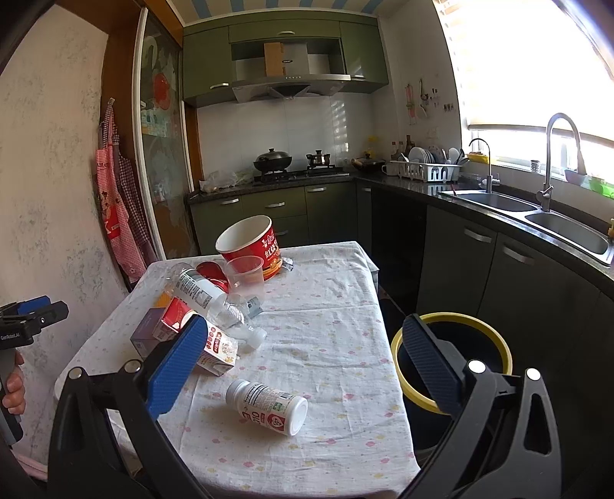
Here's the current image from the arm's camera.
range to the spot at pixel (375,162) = 6 feet.
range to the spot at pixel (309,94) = 6 feet.
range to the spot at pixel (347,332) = 1 foot.
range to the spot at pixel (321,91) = 6 feet.
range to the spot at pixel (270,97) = 6 feet.
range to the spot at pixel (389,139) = 6 feet.
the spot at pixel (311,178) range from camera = 6 feet.
